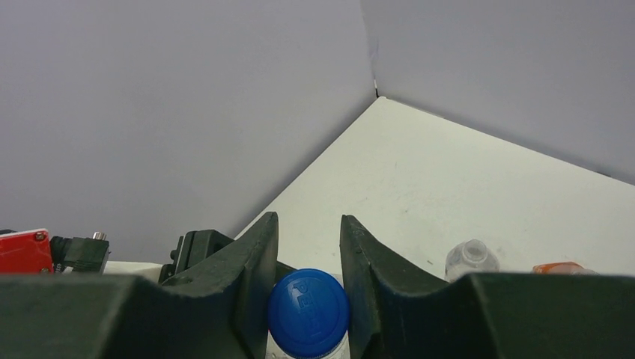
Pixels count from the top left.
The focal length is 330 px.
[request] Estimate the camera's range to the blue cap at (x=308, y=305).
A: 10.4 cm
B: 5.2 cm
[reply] A
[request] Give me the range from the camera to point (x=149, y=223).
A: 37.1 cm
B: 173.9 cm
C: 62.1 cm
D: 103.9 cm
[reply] C
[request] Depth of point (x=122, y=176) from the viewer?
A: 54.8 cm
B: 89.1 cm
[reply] A
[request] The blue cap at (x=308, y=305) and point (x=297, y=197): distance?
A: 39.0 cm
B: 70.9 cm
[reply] B
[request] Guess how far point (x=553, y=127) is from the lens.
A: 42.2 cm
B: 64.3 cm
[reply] B
